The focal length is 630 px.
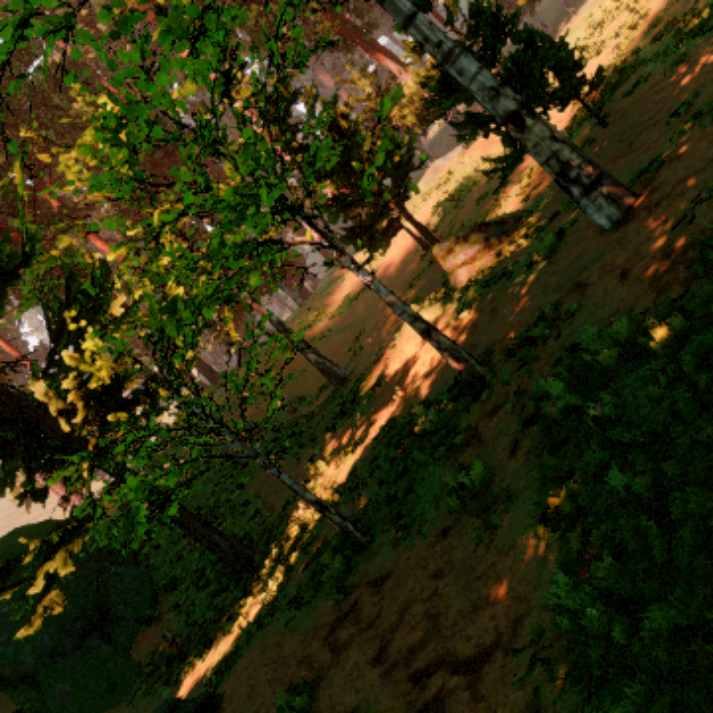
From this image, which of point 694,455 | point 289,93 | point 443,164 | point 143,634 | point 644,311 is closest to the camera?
point 694,455

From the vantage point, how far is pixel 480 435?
936cm

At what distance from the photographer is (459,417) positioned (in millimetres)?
10363

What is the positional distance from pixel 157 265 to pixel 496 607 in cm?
1666

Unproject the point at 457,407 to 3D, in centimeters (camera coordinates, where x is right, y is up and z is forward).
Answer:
(175, -89, 1066)

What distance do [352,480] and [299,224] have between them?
17.5 ft

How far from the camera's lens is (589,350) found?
25.0ft

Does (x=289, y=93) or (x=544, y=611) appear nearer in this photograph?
(x=544, y=611)

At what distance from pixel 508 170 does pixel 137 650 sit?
15.1m

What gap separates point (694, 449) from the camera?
515 cm

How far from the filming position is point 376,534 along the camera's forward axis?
1004 cm

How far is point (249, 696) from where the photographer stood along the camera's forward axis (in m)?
9.08

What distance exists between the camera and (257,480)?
61.9ft

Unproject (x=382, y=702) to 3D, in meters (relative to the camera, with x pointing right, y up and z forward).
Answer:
(0.30, -3.74, 6.76)

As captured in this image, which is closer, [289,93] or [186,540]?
[186,540]

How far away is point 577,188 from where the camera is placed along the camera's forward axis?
410 inches

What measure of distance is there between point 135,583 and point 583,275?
14263 millimetres

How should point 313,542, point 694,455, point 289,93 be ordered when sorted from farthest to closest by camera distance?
point 289,93 > point 313,542 > point 694,455

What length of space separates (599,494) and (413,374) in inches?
346

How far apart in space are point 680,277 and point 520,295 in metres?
4.70

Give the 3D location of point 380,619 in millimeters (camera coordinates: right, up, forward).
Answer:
(330, -3410, 8115)

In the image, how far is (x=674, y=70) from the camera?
15.4 meters
